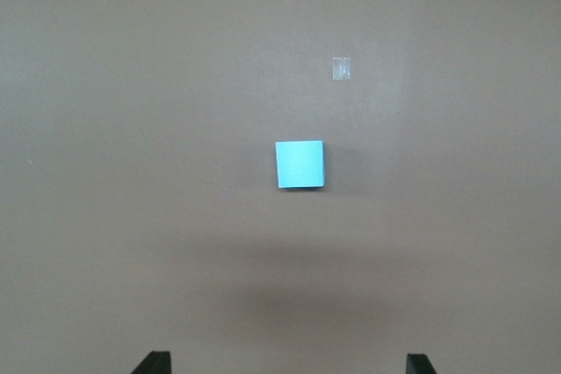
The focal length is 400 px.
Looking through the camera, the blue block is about 0.533m away.
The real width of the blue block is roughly 0.063m.
